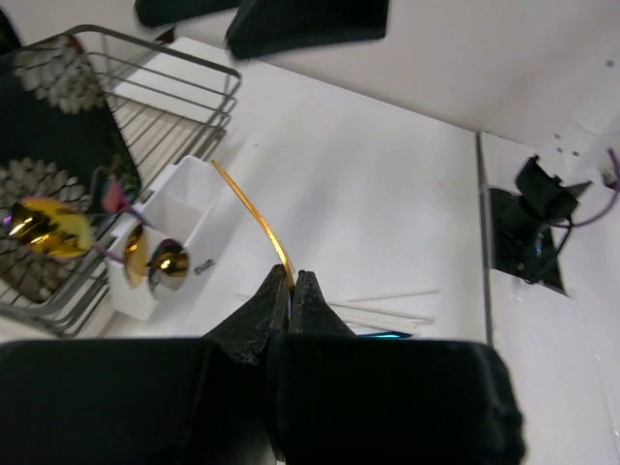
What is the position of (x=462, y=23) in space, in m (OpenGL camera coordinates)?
(0.287, 0.399, -0.708)

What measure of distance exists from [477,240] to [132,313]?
52.0 centimetres

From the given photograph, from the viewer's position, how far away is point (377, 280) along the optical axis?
1.750ft

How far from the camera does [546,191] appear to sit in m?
0.54

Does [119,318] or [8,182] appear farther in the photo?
[119,318]

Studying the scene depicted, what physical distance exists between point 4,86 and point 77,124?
0.258 feet

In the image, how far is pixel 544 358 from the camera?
1.645ft

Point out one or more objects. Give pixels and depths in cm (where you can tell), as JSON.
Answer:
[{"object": "white caddy", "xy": [182, 214], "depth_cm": 38.7}, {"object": "gold fork", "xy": [254, 211]}, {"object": "black wire dish rack", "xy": [165, 107]}]

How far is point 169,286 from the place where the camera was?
0.860 feet

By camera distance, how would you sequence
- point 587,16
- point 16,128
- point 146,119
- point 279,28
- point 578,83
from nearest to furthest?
point 279,28, point 16,128, point 146,119, point 587,16, point 578,83

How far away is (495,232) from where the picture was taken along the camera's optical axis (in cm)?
62.7

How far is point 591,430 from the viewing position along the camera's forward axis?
45.2 cm

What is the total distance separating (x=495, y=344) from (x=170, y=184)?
1.474 feet

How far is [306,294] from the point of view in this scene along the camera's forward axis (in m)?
0.11

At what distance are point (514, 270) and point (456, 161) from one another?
0.887 feet

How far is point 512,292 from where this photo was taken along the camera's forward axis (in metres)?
0.56

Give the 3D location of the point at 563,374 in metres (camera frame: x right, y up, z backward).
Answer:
(0.331, -0.181, -0.492)
